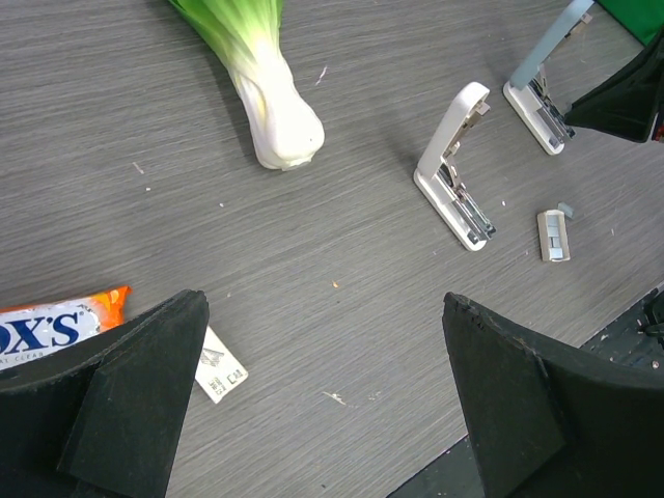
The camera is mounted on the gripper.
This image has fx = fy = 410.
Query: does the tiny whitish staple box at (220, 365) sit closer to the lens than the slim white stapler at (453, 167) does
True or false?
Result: True
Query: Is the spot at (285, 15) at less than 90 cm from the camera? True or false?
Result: True
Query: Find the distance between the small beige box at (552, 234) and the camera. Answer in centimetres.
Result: 45.7
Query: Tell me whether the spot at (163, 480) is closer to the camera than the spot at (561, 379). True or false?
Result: False
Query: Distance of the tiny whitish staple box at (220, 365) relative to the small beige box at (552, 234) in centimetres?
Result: 38.1
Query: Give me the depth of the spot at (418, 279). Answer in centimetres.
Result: 39.5
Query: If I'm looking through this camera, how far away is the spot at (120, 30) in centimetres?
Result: 31.7
